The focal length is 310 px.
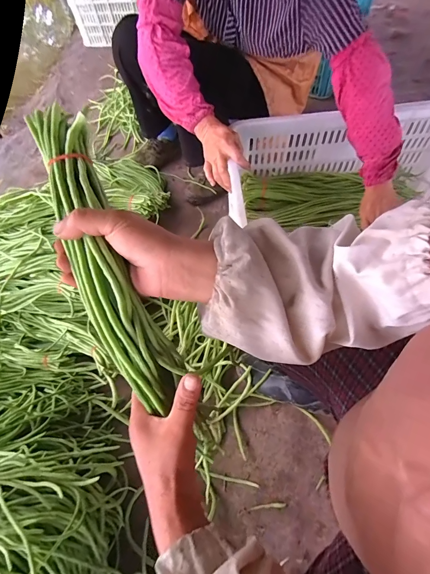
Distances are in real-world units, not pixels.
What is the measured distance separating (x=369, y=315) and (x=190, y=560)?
0.286 meters

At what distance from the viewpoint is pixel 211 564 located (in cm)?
24.6

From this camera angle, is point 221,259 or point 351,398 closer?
point 221,259

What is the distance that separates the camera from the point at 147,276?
0.974 ft

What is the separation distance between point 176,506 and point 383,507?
7.39 inches

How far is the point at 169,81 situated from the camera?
664 millimetres

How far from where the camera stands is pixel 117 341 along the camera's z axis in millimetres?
297

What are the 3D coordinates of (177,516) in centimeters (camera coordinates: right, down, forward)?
(-3.2, 19.9, 26.5)

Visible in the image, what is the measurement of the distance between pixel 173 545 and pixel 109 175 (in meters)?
1.058

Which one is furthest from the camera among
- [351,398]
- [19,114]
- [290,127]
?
[19,114]

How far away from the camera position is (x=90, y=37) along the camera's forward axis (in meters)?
1.826

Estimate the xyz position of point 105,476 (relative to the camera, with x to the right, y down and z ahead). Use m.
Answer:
(-0.224, 0.388, 0.625)

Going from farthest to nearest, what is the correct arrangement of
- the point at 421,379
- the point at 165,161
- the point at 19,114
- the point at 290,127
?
1. the point at 19,114
2. the point at 165,161
3. the point at 290,127
4. the point at 421,379

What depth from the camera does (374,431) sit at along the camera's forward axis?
296 mm

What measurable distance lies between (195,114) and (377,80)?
384 millimetres

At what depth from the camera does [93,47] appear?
6.118ft

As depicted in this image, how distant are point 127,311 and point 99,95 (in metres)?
1.672

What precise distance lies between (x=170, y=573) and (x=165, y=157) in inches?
45.29

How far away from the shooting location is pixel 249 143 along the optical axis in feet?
2.495

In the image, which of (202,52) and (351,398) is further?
(202,52)

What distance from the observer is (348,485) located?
1.081 feet

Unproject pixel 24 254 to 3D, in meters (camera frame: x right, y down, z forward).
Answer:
(-0.478, -0.082, 0.767)
